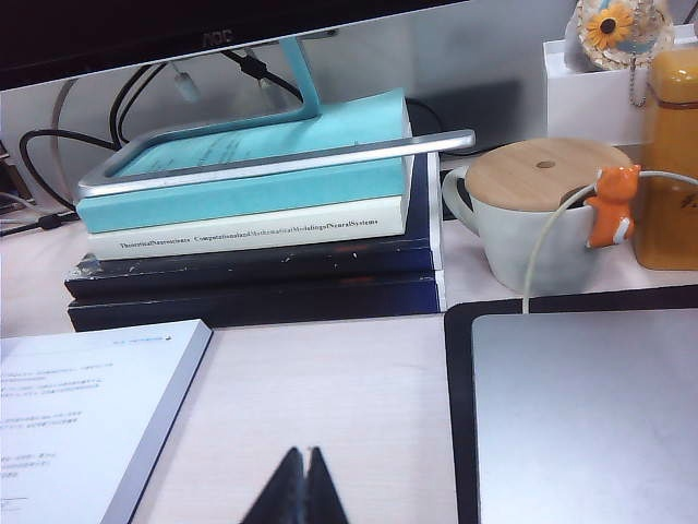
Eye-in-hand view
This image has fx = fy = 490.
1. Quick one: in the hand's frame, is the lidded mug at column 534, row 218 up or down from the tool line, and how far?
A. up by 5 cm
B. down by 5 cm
B
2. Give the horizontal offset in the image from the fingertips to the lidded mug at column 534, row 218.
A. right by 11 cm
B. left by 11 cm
A
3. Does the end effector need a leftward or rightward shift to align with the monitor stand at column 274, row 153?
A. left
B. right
A
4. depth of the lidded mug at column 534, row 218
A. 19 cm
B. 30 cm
B
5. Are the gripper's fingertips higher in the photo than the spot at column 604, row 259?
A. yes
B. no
B
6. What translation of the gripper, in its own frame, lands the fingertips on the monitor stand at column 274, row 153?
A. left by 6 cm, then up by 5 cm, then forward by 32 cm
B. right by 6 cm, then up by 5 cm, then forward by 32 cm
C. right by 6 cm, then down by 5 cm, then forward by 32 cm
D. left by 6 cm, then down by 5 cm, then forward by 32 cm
D
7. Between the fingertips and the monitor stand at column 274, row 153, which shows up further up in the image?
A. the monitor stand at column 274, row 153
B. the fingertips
A
